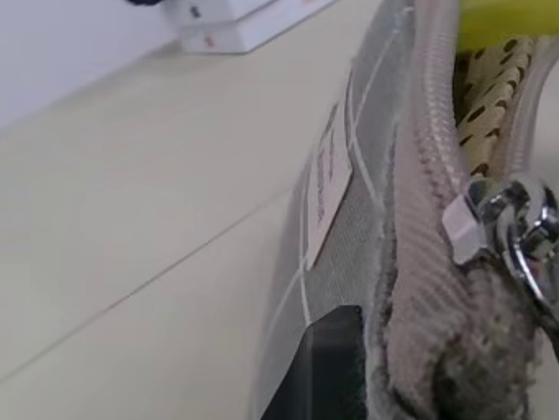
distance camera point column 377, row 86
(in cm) 12.6 centimeters.
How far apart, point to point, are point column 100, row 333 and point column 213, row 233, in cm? 6.9 centimeters.
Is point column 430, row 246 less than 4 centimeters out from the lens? No.
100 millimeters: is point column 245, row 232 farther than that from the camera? Yes.
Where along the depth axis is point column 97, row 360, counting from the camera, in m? 0.237 meters.
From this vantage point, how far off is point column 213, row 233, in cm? 29.3 centimeters.
